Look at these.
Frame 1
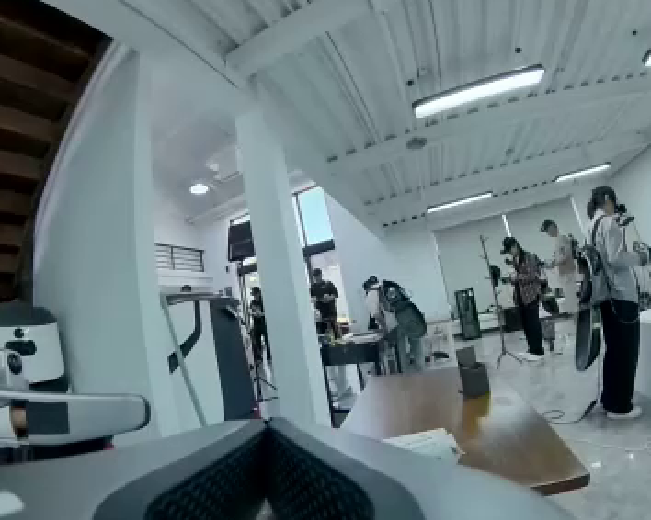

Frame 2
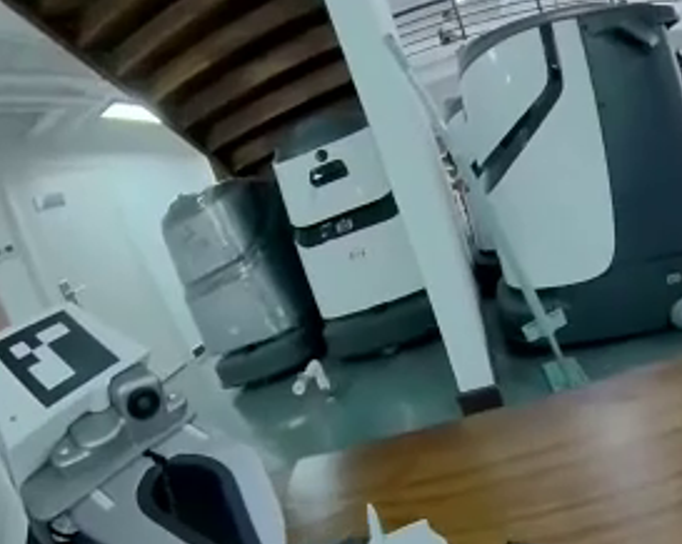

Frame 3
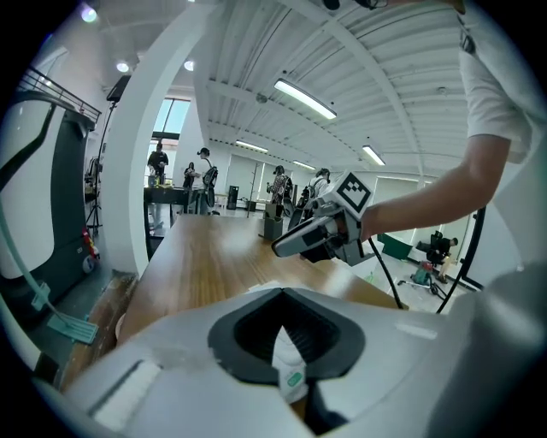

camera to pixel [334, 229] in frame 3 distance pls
About 0.19m
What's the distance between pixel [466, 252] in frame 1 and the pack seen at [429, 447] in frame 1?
About 5.81m
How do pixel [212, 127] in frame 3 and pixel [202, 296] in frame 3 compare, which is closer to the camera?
Pixel [202, 296] in frame 3
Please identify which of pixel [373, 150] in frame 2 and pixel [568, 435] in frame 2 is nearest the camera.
Pixel [568, 435] in frame 2
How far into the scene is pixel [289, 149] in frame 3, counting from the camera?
About 4.41m
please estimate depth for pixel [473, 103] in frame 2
About 1.14m
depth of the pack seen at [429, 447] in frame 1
About 0.53m
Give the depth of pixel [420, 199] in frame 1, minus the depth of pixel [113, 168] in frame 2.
1.39m
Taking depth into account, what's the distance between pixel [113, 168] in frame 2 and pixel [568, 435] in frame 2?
About 4.20m
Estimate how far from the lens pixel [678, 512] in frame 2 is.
About 0.13m
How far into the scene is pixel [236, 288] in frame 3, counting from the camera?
About 0.26m
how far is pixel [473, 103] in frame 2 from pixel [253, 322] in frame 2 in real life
About 1.46m
